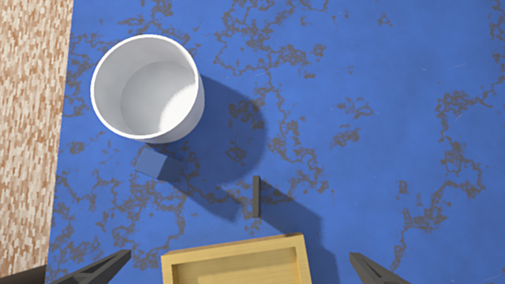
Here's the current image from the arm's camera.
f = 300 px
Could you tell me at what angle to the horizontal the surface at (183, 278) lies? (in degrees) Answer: 1 degree.
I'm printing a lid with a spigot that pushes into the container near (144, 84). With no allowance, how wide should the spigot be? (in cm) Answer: 10 centimetres.
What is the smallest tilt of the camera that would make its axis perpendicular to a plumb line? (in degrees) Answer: 79 degrees.
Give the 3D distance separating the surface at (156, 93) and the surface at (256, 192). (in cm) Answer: 16 centimetres.
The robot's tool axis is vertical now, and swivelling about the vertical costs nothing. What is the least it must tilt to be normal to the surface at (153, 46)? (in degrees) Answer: 87 degrees.
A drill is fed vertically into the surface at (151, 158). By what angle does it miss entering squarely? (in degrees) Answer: 0 degrees.
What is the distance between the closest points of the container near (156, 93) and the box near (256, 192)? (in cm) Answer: 8 centimetres.
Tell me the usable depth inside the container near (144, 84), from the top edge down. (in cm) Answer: 5 centimetres.
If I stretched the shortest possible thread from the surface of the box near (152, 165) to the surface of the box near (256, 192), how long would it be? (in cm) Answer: 8 centimetres.
